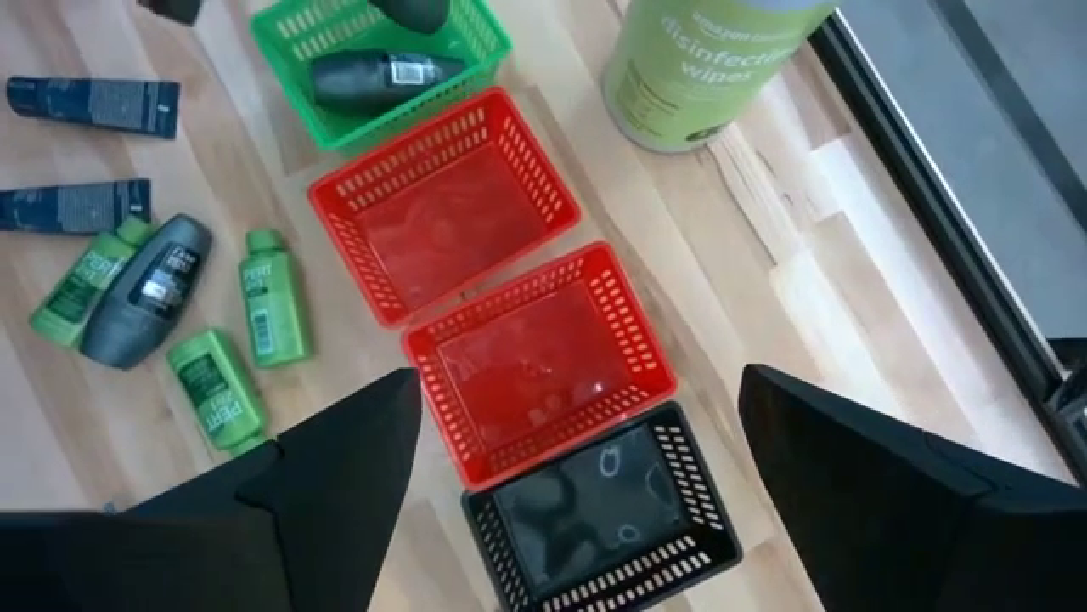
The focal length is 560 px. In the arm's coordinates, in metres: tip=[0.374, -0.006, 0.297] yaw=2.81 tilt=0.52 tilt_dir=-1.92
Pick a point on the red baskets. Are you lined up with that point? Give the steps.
Red baskets: at (544, 368)
Going straight down, the gripper lands at: (550, 396)
Offset right in the image ≈ -0.004 m
Offset up in the image ≈ 0.022 m
Image right, in the arm's axes = (cos(yaw), sin(yaw)) = (cos(2.81), sin(2.81)) = (-0.946, 0.326)
Image up, in the arm's axes = (-sin(yaw), cos(yaw)) = (-0.326, -0.946)
Move = offset right * image right + offset up * image up = -0.004 * (-0.946, 0.326) + 0.022 * (-0.326, -0.946) = (-0.003, -0.022) m
Target = tip + move = (0.374, -0.006) + (-0.003, -0.022) = (0.371, -0.028) m
Length of the move = sqrt((-0.003)^2 + (-0.022)^2) = 0.022 m
Lined up (within 0.02 m)? 0.022 >= 0.02, so no
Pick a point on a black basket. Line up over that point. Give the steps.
Black basket: at (605, 509)
Going straight down, the gripper lands at: (550, 396)
Offset right in the image ≈ 0.040 m
Offset up in the image ≈ -0.080 m
Image right, in the arm's axes = (cos(yaw), sin(yaw)) = (cos(2.81), sin(2.81)) = (-0.946, 0.326)
Image up, in the arm's axes = (-sin(yaw), cos(yaw)) = (-0.326, -0.946)
Move = offset right * image right + offset up * image up = 0.040 * (-0.946, 0.326) + (-0.080) * (-0.326, -0.946) = (-0.012, 0.089) m
Target = tip + move = (0.374, -0.006) + (-0.012, 0.089) = (0.362, 0.083) m
Length of the move = sqrt((-0.012)^2 + 0.089^2) = 0.090 m
Lined up already (within 0.02 m)? 0.090 >= 0.02, so no
